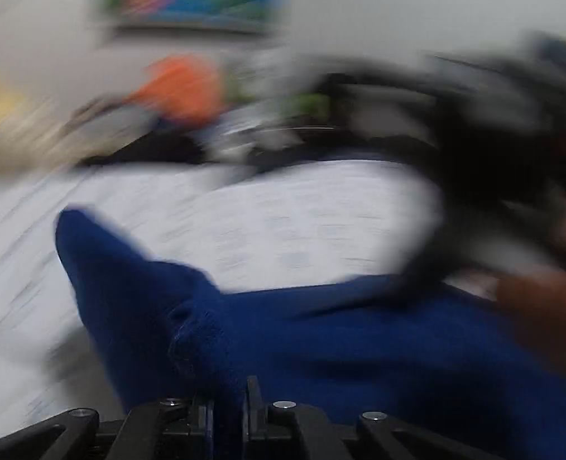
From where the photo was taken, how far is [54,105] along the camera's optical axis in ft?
6.30

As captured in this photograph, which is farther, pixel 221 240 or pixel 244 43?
pixel 244 43

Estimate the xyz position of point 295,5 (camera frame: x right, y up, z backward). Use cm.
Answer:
(13.2, 161.7, -270.0)

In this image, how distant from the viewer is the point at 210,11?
2330 millimetres

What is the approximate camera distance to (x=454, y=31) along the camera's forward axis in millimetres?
2156

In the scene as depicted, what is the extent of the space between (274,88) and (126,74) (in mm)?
923

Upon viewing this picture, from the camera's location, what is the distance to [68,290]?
37.7cm

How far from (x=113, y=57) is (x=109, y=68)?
7.0cm

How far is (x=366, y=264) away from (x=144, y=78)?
84.16 inches

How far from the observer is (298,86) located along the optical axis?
114.48 inches

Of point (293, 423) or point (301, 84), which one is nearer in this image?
point (293, 423)

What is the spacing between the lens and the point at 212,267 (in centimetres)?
44.9

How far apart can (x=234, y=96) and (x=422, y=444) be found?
2624 millimetres

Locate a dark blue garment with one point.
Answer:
(350, 350)

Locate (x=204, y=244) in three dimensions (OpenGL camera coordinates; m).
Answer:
(-0.095, -0.017, -0.502)

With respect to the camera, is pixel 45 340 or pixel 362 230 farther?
pixel 362 230

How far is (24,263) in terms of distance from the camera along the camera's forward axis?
41.9 centimetres

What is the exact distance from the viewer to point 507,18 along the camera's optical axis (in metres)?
1.86
